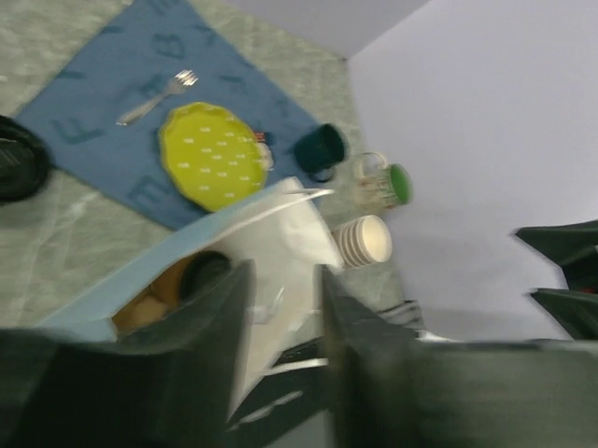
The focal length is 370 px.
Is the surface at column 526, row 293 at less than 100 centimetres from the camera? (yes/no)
yes

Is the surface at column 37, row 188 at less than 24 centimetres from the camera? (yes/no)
no

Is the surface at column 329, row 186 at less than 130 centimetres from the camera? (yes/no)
yes

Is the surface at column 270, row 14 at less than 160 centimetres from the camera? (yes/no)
yes

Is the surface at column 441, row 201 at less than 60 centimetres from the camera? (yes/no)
no

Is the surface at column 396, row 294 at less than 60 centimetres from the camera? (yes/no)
no

